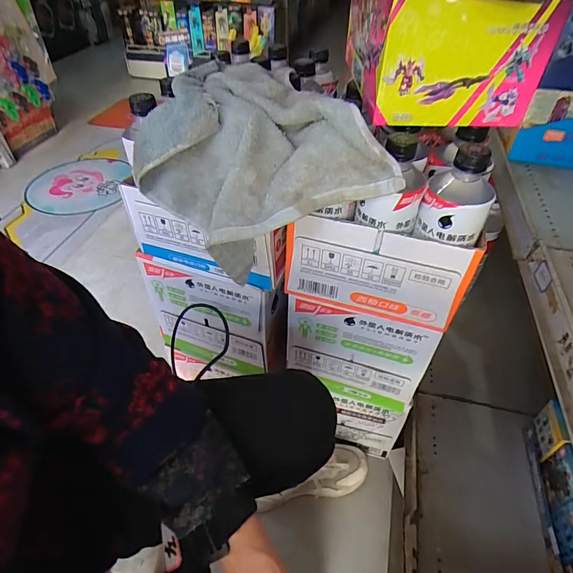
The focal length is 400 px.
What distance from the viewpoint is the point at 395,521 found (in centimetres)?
70.4

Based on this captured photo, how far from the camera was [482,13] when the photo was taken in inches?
13.16

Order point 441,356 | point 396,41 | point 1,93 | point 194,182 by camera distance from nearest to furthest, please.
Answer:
point 396,41 < point 194,182 < point 441,356 < point 1,93

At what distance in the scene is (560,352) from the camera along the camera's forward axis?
40.0 centimetres

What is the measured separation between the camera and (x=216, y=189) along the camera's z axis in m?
0.46

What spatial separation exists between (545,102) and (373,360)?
0.47 meters

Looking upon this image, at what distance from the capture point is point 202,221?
19.09 inches

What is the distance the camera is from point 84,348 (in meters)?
0.29

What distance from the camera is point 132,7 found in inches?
80.33

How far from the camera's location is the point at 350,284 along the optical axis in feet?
1.60

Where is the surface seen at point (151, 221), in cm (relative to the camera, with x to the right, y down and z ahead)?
(-18.0, -8.6, 52.6)

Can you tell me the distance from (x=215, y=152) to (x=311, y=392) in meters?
0.28

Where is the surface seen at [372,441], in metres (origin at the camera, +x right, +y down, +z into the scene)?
(0.169, 0.305, 0.779)

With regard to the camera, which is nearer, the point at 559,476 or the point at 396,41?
the point at 396,41

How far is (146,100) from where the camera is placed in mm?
445

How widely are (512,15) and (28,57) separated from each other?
1638 millimetres

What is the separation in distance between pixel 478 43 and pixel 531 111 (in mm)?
337

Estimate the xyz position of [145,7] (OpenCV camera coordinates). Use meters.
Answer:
(-0.709, -1.402, 1.988)

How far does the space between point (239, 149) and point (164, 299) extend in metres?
0.32

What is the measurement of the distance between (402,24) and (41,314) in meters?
0.36

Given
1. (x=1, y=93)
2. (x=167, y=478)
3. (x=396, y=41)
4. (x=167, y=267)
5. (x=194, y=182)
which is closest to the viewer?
(x=167, y=478)

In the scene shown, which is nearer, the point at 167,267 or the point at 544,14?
the point at 544,14

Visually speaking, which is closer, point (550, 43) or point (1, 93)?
point (550, 43)
